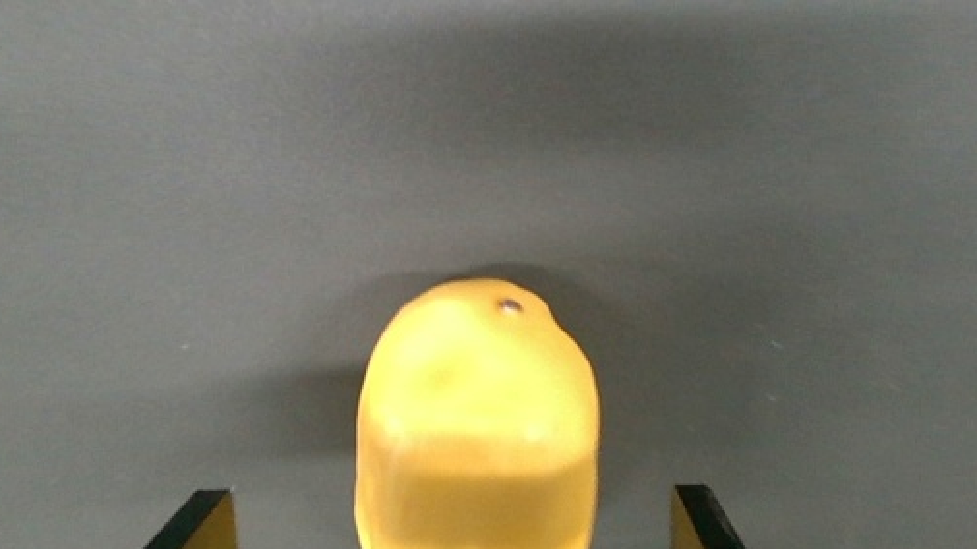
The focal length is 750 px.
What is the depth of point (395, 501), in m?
0.163
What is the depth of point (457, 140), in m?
0.174
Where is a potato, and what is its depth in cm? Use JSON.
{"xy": [478, 420], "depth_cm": 15.6}
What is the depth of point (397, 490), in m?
0.162
